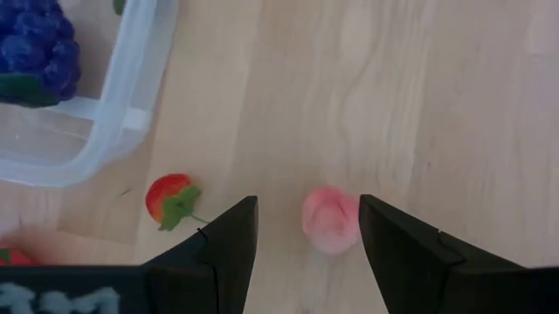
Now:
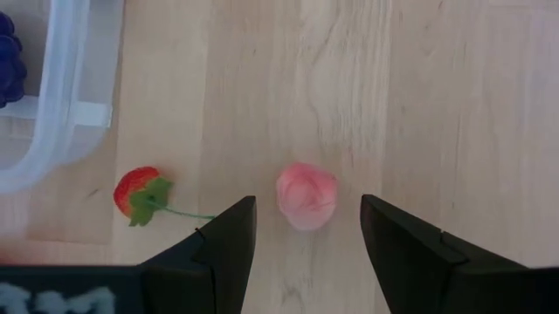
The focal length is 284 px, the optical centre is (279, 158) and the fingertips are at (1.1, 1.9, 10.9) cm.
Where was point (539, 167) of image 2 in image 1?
out of view
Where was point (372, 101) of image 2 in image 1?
[402, 132]
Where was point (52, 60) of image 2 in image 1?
[115, 69]
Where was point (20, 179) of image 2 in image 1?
[72, 176]
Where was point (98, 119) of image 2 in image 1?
[139, 123]
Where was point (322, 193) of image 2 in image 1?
[347, 218]
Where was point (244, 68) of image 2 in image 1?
[282, 89]
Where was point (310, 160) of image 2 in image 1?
[338, 184]
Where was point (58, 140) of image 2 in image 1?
[110, 142]
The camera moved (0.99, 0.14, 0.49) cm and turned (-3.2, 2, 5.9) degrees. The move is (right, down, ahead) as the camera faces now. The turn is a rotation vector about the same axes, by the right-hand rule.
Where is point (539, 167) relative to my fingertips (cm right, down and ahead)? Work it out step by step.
In image 1: out of view, so can't triangulate
Depth ≈ 13.8 cm
Right of the camera ≈ 12.8 cm
Down from the camera ≈ 0.4 cm
Offset = (right, down, depth) − fingertips = (12.8, 0.4, 13.8) − (1.1, 1.9, 10.9) = (11.7, -1.5, 2.9) cm
Between the fingers? no
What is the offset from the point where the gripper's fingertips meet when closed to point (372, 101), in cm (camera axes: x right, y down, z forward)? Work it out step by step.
In image 1: (402, 132)
Lens distortion: small
With the camera's turn undone = (402, 132) rotated by (3.2, -2, -5.9) degrees = (387, 104)
Shift in x = 387 − 372 = 15 px
Pixels from centre = 387 − 279 = 108 px
Depth = (focal length × move right − pixels from centre × move ahead) ÷ shift = (284 × 0.99 − 108 × 0.49) ÷ 15 = (281.16 − 52.92) ÷ 15 = 228.24 ÷ 15 = 15.2 cm
Right of the camera = (x − centre x) × depth ÷ focal length = (372 − 279) × 15.2 ÷ 284 = 5.0 cm
Down from the camera = (y − centre y) × depth ÷ focal length = (101 − 158) × 15.2 ÷ 284 = -3.1 cm
Offset = (right, down, depth) − fingertips = (5.0, -3.1, 15.2) − (1.1, 1.9, 10.9) = (3.9, -5.0, 4.3) cm
Between the fingers? no
